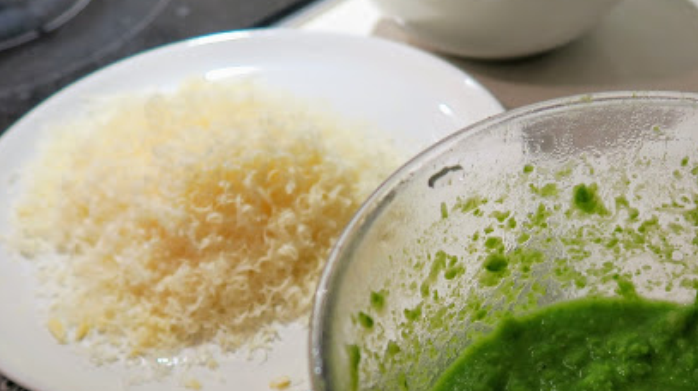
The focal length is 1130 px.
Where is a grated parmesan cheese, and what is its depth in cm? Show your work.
Pixel: (191, 215)
Opposite edges: (36, 263), (393, 153)
Size in pixels = sqrt((393 - 36)^2 + (263 - 153)^2) = 374 px
Physical size ≈ 14.0 cm
Distance from the camera = focal length * physical size / size in pixels = 1130 * 14.0 / 374 = 42.3 cm
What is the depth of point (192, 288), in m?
0.41
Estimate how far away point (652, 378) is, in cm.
36.7
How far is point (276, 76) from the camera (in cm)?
51.1
